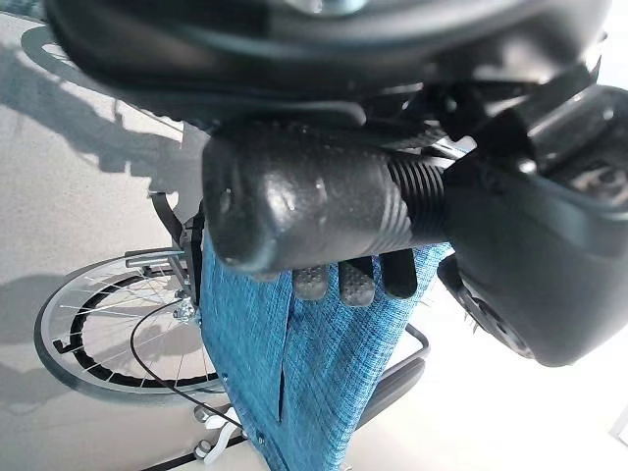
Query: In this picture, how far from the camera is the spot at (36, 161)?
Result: 0.563 meters
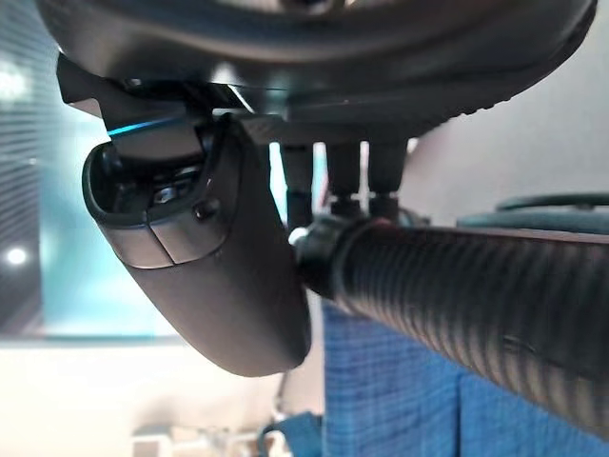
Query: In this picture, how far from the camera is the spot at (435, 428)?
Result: 0.111 meters
